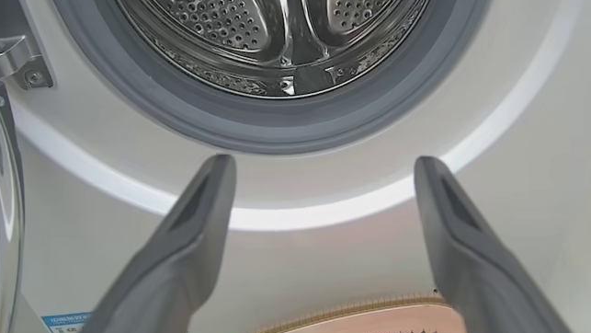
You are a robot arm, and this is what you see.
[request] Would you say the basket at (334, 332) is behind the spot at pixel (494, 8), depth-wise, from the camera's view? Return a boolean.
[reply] true
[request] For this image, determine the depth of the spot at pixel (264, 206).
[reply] 43.5 centimetres
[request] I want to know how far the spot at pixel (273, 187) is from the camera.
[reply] 42.3 centimetres
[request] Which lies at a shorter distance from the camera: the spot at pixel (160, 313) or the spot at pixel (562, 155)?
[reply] the spot at pixel (160, 313)
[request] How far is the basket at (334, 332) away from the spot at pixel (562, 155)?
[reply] 26.9 centimetres
